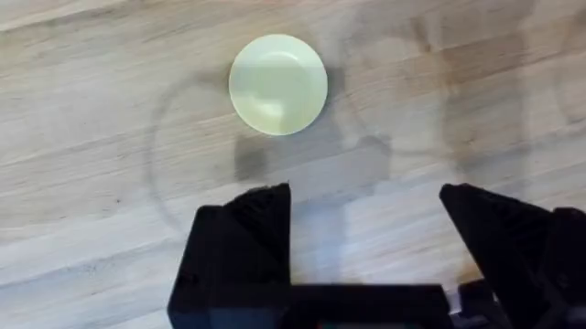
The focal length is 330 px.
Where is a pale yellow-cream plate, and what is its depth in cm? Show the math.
Position in the image: (277, 84)
Edge pixels: (277, 34), (277, 135)
Size in the image = 135 - 34 = 101 px
Physical size: about 11.6 cm
Depth = focal length * physical size / size in the image = 330 * 11.6 / 101 = 37.9 cm
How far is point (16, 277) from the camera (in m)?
0.408
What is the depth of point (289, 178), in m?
0.418
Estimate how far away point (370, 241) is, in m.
0.443
